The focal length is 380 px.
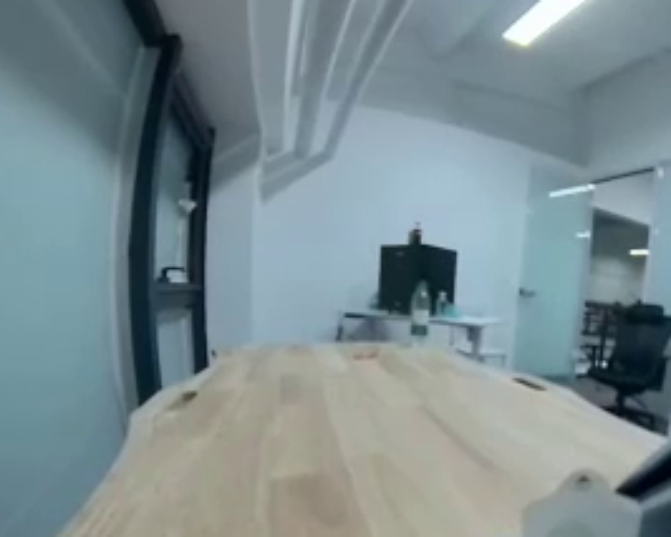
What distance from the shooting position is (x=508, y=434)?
43.2 centimetres

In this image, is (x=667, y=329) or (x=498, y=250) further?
(x=498, y=250)

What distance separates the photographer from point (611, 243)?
3.833 m

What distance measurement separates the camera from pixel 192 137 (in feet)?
6.948

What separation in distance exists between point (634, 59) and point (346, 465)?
464.2 centimetres

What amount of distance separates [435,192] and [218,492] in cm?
358.6

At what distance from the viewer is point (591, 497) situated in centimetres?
7.9

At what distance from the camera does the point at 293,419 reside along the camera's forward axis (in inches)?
21.53

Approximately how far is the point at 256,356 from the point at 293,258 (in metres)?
2.368

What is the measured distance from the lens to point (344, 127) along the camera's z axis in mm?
2866

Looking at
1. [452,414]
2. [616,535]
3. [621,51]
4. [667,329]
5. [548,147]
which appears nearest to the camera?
[616,535]

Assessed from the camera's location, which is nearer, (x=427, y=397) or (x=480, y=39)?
(x=427, y=397)

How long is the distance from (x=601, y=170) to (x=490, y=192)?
4.612ft

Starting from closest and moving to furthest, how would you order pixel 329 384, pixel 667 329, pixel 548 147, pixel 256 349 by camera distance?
pixel 329 384
pixel 256 349
pixel 667 329
pixel 548 147

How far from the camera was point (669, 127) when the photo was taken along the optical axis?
2.822 metres

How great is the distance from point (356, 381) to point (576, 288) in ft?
13.166

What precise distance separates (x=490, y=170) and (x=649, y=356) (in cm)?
239.7

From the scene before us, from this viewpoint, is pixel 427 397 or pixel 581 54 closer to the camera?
pixel 427 397

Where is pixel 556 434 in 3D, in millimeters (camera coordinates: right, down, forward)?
(288, 217, 418)

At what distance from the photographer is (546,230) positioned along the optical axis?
3.799 metres

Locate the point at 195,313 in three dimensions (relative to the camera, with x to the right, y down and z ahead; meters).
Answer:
(-0.798, 0.228, 2.308)

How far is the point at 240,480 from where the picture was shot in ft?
1.181

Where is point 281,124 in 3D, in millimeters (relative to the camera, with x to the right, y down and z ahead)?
(-405, -998, 2897)
